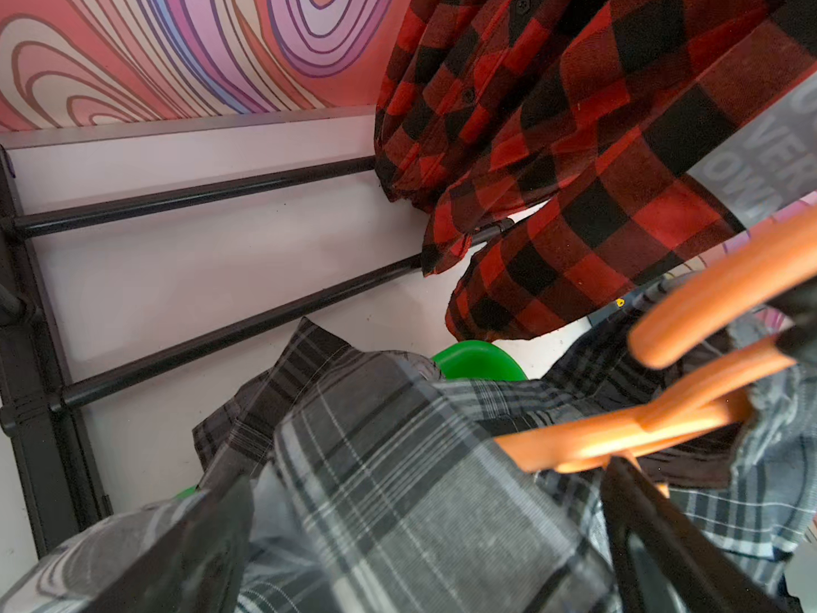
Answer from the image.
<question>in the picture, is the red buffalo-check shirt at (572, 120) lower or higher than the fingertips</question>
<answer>Higher</answer>
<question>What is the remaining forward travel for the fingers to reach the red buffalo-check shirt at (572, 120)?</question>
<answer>About 252 mm</answer>
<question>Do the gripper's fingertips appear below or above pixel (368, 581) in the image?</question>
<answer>Above</answer>
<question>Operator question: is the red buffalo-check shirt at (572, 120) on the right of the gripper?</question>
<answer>Yes</answer>
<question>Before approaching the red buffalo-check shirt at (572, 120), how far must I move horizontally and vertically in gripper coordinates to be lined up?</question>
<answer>Right: 125 mm; up: 58 mm</answer>
